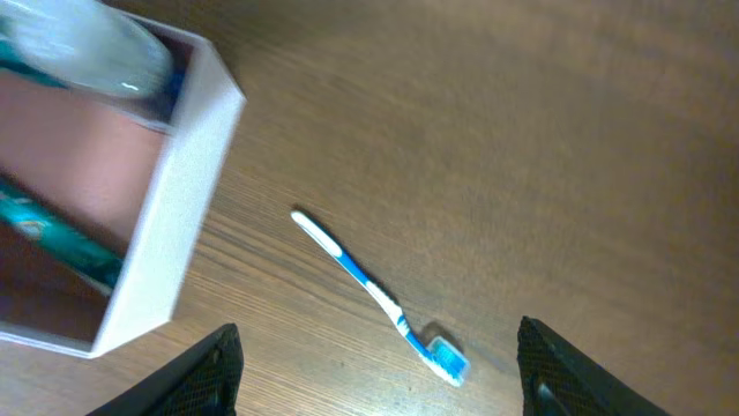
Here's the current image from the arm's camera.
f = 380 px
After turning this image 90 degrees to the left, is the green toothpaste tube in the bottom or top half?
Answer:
bottom
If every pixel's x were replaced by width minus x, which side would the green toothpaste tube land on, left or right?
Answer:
right
